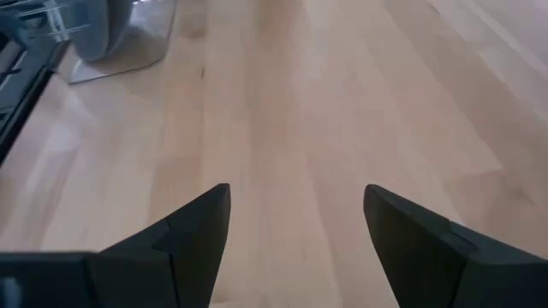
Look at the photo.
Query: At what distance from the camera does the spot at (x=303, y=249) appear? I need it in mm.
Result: 192 mm
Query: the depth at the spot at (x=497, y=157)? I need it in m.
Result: 0.206 m
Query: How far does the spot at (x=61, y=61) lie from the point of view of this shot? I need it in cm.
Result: 35.6 cm
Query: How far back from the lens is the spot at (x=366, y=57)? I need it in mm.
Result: 297 mm
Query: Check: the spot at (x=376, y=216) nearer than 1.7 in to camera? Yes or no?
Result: No
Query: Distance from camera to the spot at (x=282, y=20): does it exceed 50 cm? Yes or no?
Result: No
